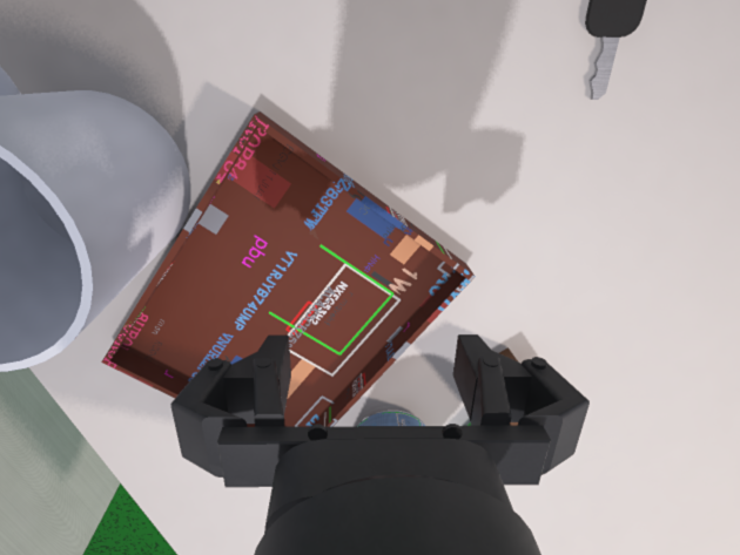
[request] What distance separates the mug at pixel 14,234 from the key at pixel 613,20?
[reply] 28.7 cm
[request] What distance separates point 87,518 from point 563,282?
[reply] 79.0 cm
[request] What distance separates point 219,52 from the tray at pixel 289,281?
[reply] 11.6 cm
